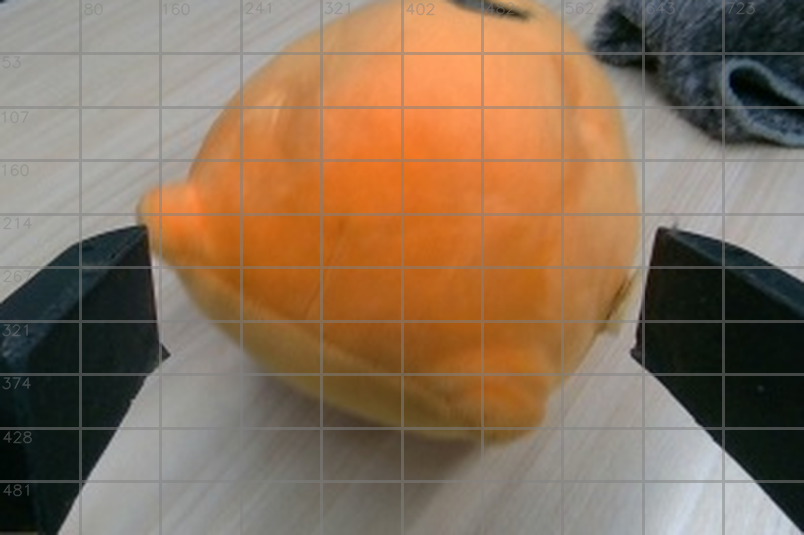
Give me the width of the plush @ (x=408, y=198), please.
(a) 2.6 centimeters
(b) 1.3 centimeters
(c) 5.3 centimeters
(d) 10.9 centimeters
(d) 10.9 centimeters
